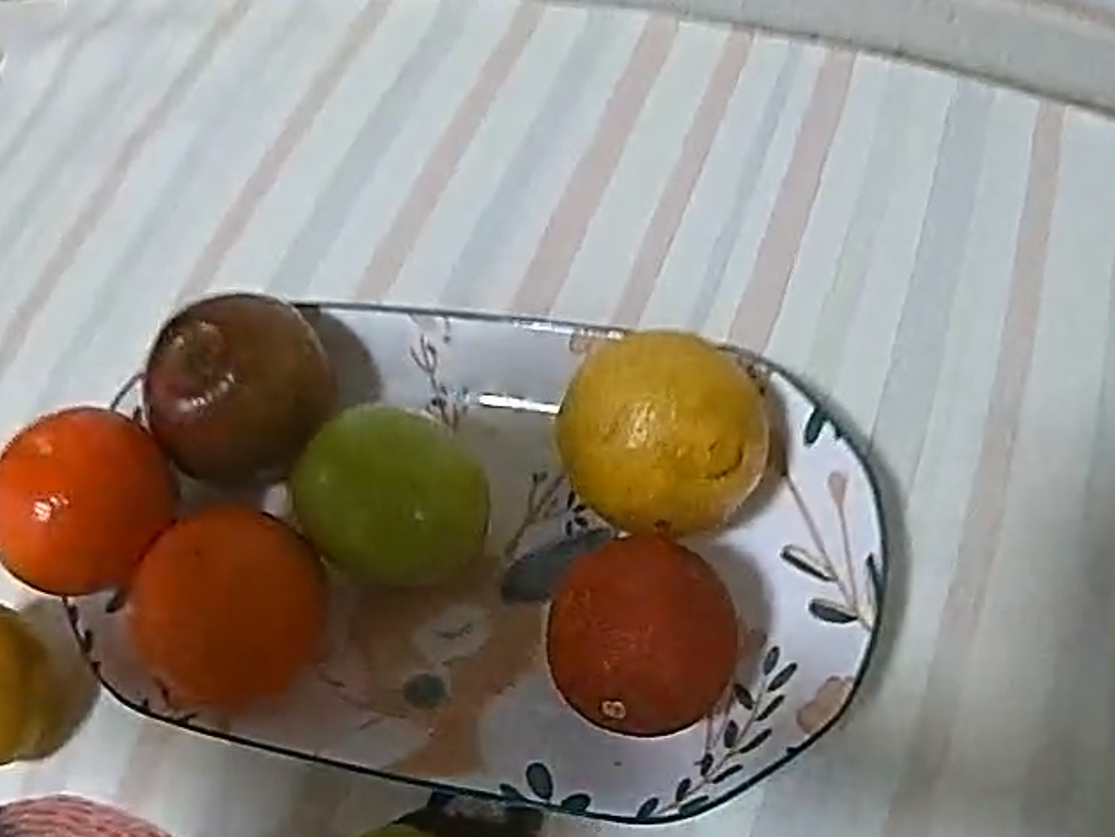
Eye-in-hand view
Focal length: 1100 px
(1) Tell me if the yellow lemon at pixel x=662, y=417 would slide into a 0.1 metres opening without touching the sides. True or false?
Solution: True
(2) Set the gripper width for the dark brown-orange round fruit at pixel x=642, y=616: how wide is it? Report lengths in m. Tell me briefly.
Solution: I'd estimate 0.053 metres.
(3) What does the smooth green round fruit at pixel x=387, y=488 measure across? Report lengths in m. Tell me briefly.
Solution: I'd estimate 0.061 metres.
